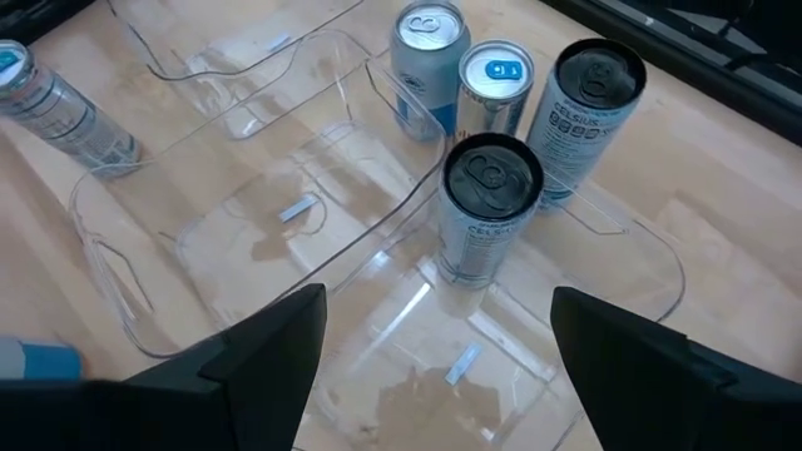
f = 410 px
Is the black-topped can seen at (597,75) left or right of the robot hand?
right
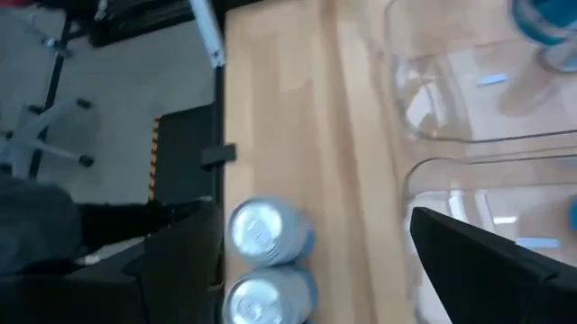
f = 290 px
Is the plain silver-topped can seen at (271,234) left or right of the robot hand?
left
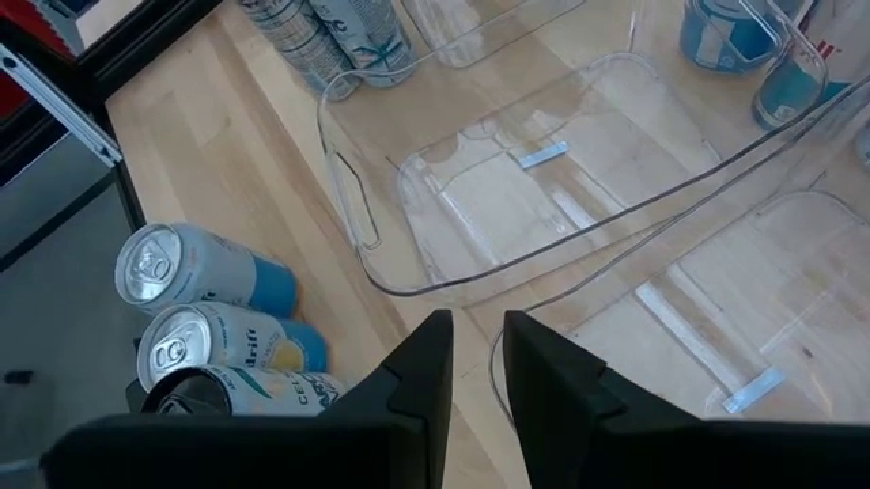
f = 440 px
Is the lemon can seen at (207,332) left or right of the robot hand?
left
